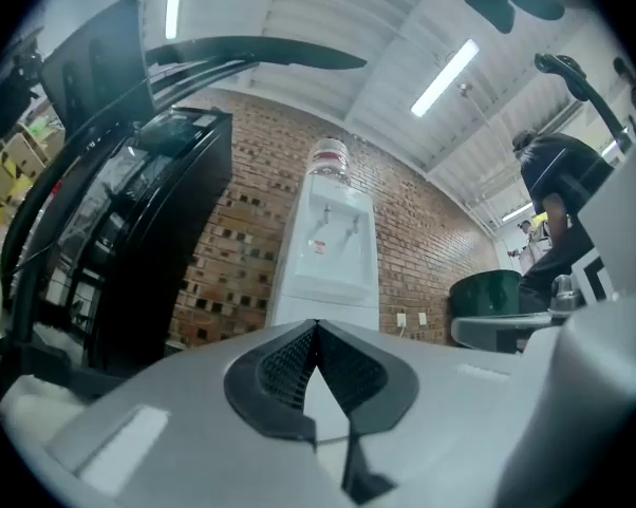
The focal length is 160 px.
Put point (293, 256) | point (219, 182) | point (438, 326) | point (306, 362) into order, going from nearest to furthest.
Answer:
1. point (306, 362)
2. point (293, 256)
3. point (219, 182)
4. point (438, 326)

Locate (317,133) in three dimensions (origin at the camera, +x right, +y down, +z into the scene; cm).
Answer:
(0.1, -121.0, 136.1)

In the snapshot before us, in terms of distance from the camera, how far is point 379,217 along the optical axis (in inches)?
48.79

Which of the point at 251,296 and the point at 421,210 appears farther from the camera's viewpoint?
the point at 421,210

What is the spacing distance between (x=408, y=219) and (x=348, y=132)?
4.171ft

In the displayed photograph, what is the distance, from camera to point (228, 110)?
3.372ft

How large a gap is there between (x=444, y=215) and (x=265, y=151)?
2.382 meters

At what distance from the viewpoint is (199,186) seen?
0.481 m

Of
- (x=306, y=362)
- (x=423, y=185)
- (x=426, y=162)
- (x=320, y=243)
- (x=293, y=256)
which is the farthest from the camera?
(x=426, y=162)

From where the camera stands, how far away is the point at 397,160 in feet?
6.252

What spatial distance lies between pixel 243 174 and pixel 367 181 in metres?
1.060

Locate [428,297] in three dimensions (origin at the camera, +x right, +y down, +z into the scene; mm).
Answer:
(918, 367, 1164)

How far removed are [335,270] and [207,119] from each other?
0.743m

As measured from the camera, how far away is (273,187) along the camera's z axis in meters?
0.922

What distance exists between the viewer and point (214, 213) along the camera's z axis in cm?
72.2

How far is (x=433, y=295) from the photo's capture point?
3.955 ft

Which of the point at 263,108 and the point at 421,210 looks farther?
the point at 421,210

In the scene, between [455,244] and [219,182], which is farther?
[455,244]

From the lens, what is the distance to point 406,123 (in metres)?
1.730

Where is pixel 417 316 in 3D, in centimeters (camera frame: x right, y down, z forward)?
(74.4, 47.0, 104.7)

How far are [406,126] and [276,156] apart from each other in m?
2.115

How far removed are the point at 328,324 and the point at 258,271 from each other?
2.260 feet

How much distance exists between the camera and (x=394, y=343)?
7.5cm
